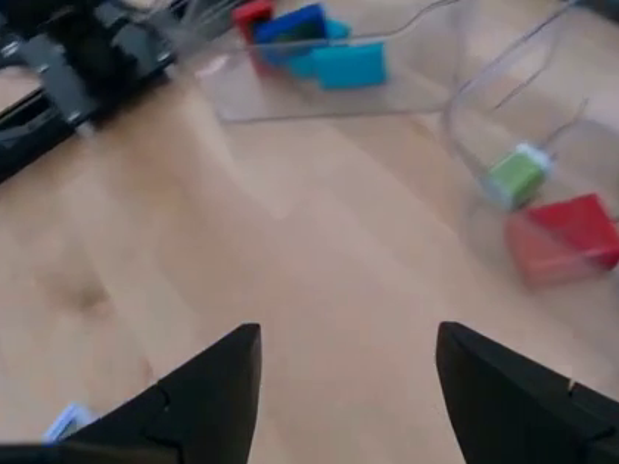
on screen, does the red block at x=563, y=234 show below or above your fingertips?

above

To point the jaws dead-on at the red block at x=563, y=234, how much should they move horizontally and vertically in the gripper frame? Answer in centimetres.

right: 14.7 cm / down: 3.3 cm

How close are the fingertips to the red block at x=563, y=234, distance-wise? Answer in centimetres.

approx 24.2 cm

